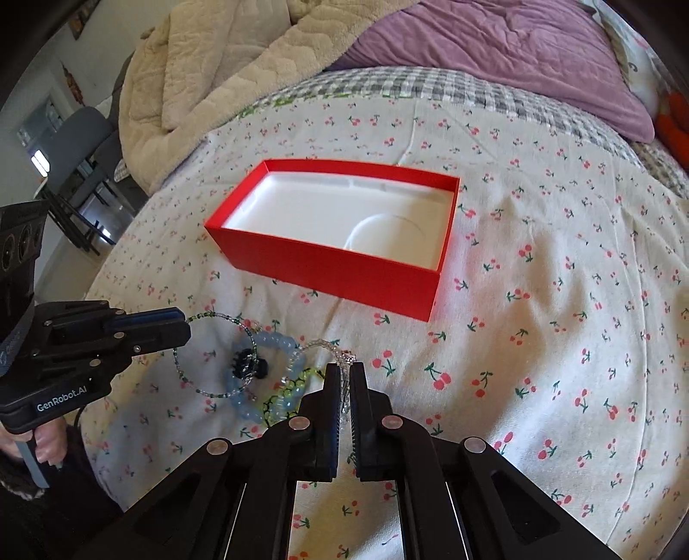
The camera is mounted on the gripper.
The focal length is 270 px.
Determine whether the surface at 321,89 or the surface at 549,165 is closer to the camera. The surface at 549,165.
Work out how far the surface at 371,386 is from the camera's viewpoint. 162 millimetres.
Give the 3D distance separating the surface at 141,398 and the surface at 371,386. 207 millimetres.
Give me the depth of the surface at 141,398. 179 millimetres.
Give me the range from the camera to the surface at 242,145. 362 millimetres.
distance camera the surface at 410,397 151 millimetres.
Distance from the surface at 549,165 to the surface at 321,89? 364 millimetres.
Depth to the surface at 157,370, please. 191 millimetres.
